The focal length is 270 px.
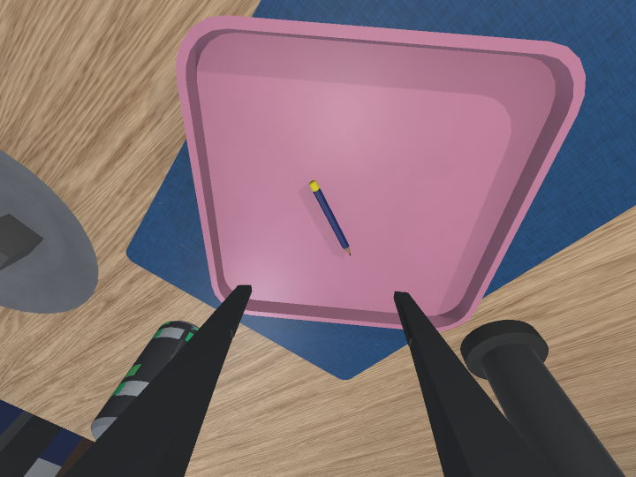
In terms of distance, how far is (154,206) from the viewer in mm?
262

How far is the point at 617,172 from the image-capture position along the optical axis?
22.2 centimetres

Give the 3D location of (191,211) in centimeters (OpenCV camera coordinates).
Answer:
(-12.4, -2.6, 26.3)

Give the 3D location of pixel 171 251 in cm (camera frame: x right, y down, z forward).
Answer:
(-15.7, 1.4, 28.9)

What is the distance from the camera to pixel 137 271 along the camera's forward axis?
308mm

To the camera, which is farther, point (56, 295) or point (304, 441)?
point (304, 441)

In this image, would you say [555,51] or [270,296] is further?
[270,296]

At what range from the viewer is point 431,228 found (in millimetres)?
254

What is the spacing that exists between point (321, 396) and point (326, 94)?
41.4 cm

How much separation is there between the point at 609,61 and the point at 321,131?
0.204 meters

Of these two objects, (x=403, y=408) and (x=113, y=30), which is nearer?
(x=113, y=30)

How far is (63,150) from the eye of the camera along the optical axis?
240 mm

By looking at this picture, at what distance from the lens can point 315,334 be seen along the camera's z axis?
1.126 ft

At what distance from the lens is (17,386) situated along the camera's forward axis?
1.486 ft

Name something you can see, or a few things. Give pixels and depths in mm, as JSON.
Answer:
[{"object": "tray", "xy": [379, 155], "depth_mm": 222}, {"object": "cube", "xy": [15, 240], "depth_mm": 266}, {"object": "pencil", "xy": [329, 215], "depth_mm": 245}]

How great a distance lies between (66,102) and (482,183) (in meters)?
0.352

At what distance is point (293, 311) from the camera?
0.303m

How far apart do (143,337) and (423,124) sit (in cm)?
42.3
